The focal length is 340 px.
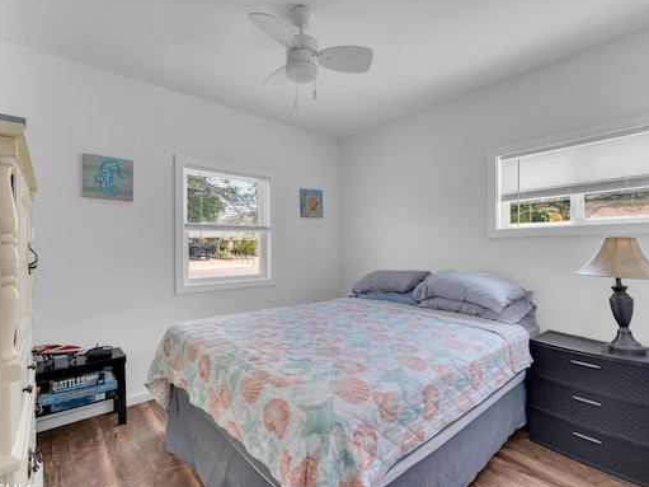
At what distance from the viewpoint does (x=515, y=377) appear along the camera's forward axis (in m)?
2.13

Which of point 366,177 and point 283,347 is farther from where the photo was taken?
point 366,177

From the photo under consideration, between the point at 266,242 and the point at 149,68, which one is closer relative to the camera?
the point at 149,68

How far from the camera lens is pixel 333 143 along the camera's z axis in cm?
434

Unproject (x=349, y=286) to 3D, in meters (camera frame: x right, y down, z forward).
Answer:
(0.32, 0.55, 4.29)

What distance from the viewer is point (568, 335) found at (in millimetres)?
2430

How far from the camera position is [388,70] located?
2671mm

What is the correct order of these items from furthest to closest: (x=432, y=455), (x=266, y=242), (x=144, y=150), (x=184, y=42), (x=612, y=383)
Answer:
(x=266, y=242), (x=144, y=150), (x=184, y=42), (x=612, y=383), (x=432, y=455)

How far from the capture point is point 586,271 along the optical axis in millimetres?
2024

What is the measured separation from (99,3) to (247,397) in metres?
2.28

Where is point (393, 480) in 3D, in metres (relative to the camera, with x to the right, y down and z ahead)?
(0.26, 0.90, 1.28)

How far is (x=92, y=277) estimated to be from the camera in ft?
8.40

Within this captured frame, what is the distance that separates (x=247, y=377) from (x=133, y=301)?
1853mm

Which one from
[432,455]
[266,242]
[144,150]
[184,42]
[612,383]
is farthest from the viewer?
[266,242]

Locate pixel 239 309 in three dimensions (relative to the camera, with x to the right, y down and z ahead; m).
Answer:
(-0.88, 0.68, 3.41)

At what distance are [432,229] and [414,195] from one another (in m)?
0.42

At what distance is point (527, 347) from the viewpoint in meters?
2.21

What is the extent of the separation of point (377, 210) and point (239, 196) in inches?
61.7

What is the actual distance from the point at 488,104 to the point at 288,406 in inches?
116

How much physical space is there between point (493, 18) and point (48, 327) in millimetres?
3617

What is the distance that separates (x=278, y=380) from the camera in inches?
52.4

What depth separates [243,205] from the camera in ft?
11.7

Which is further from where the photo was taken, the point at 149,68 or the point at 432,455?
the point at 149,68
